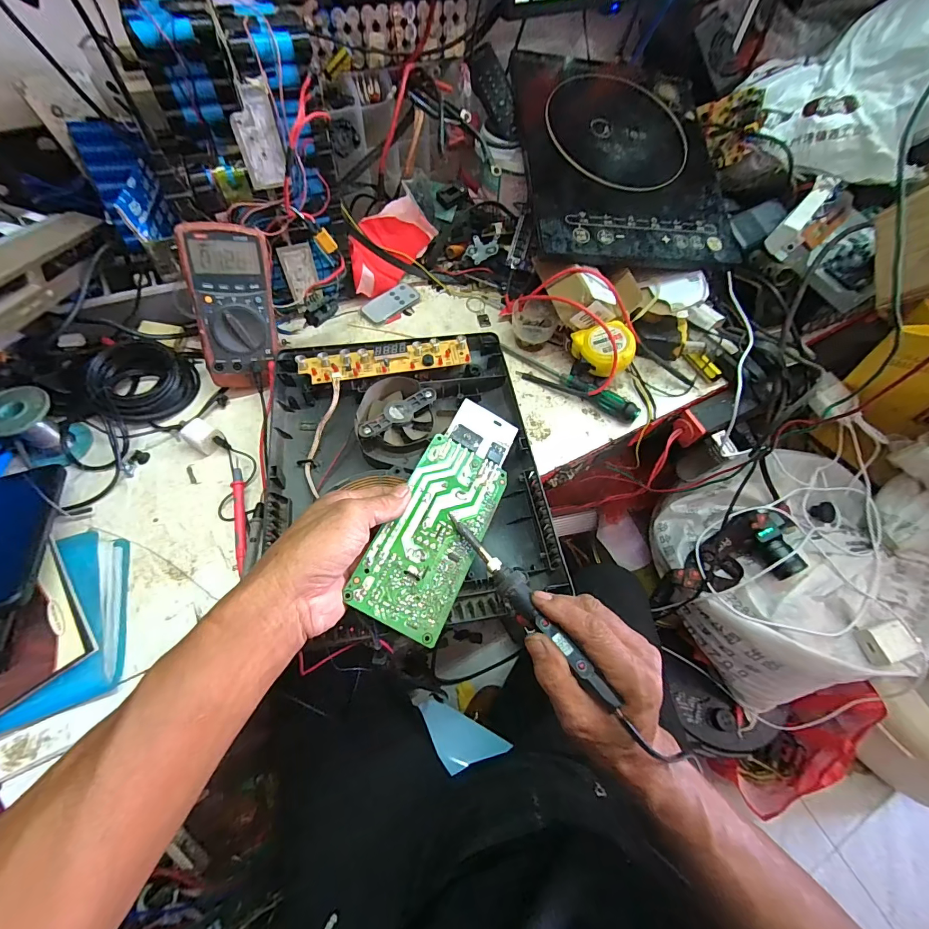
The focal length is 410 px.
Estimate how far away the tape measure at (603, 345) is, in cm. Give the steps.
Edges: (570, 349), (636, 349)
Physical size across the view ≈ 8.3 cm
Size in pixels = 636 - 570 = 66 px
Depth = focal length · physical size / size in pixels = 410 · 8.3 / 66 = 51.6 cm
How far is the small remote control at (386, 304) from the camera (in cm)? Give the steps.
Edges: (366, 320), (417, 291)
Physical size across the view ≈ 8.6 cm
Size in pixels = √((417 - 366)² + (320 - 291)²) = 59 px
Depth = focal length · physical size / size in pixels = 410 · 8.6 / 59 = 59.8 cm
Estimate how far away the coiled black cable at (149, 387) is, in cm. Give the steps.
Edges: (84, 382), (200, 382)
Physical size across the view ≈ 13.6 cm
Size in pixels = 200 - 84 = 116 px
Depth = focal length · physical size / size in pixels = 410 · 13.6 / 116 = 48.1 cm
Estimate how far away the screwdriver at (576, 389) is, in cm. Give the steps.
Edges: (522, 373), (633, 421)
Physical size across the view ≈ 15.5 cm
Size in pixels = √((633 - 522)² + (421 - 373)²) = 121 px
Depth = focal length · physical size / size in pixels = 410 · 15.5 / 121 = 52.5 cm
